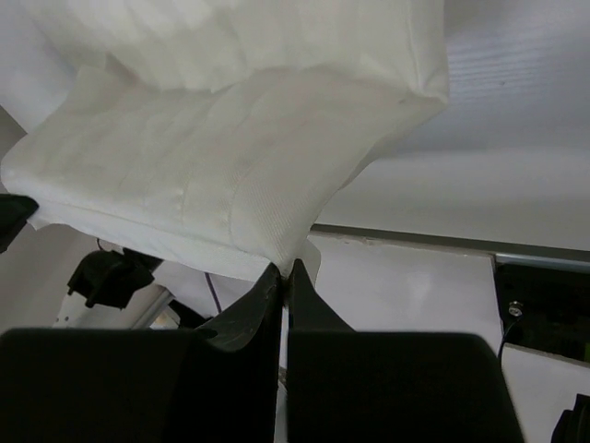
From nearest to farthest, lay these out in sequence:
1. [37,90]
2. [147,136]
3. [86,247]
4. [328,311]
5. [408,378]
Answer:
[408,378] → [328,311] → [147,136] → [37,90] → [86,247]

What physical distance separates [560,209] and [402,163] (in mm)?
101

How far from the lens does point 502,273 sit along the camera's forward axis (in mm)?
273

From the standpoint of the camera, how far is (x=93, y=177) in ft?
0.81

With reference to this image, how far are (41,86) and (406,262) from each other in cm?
49.8

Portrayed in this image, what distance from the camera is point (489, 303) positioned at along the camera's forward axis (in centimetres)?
30.9

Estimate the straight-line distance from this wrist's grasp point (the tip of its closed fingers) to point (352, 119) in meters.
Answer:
0.09

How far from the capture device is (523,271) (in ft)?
0.87

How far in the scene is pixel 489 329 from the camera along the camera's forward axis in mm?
334

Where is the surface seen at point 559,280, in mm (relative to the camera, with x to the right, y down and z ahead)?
(180, 43, 251)

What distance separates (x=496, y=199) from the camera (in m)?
0.24

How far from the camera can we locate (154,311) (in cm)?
92.2

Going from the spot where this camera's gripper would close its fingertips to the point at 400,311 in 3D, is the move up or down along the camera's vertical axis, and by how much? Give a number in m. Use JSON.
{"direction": "down", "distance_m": 0.081}

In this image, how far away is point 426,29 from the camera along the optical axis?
180 mm

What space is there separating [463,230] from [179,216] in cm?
20.5

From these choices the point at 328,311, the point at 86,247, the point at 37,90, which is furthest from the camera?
the point at 86,247

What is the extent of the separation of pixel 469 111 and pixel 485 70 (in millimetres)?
25

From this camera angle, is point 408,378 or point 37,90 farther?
point 37,90

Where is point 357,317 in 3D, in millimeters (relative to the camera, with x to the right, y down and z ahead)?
(68, 125, 458)

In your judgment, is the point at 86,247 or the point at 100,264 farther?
the point at 86,247

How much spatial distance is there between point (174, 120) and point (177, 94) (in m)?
0.05

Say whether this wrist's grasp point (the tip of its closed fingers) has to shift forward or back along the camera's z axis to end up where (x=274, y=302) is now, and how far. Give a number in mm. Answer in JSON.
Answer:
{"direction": "back", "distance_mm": 51}

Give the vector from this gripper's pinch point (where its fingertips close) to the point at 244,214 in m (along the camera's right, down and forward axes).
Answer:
(-0.020, -0.021, 0.010)

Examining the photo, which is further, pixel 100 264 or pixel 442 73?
pixel 100 264

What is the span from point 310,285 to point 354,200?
20.9 centimetres

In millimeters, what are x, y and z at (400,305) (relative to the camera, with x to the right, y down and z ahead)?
(103, 91, 383)

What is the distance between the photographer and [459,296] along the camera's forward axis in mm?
323
